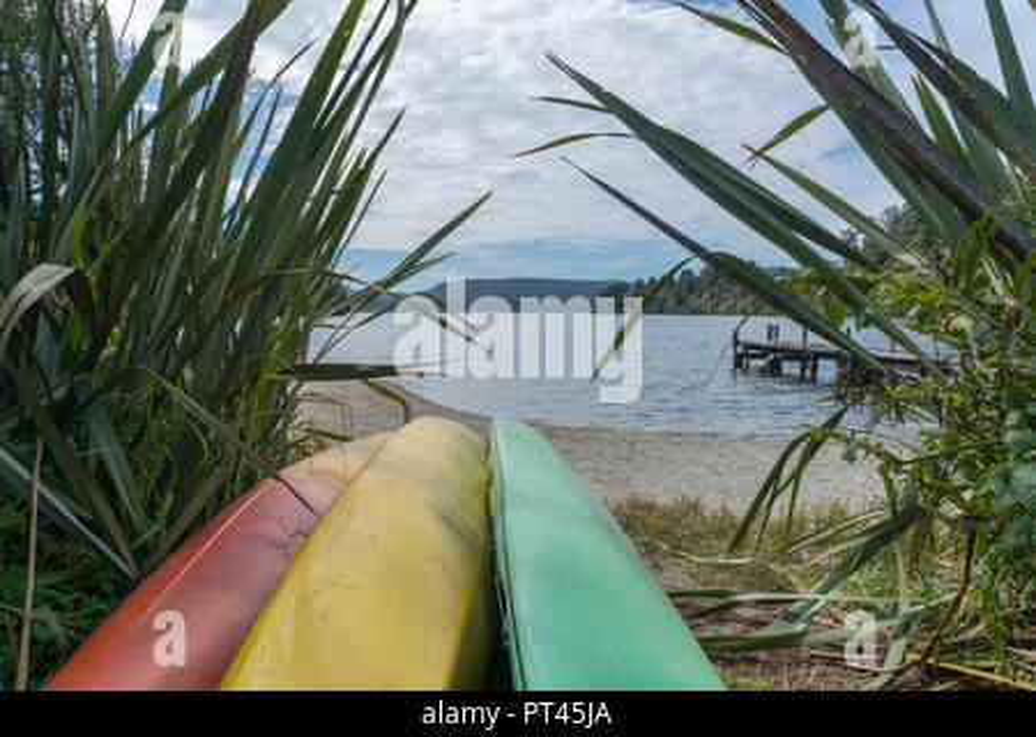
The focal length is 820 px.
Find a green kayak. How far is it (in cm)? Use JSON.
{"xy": [579, 586], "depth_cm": 242.7}
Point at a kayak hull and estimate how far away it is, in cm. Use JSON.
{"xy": [210, 586], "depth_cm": 250.5}
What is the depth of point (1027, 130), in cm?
258.3
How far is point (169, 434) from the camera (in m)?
2.801
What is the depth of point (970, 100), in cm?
265.1
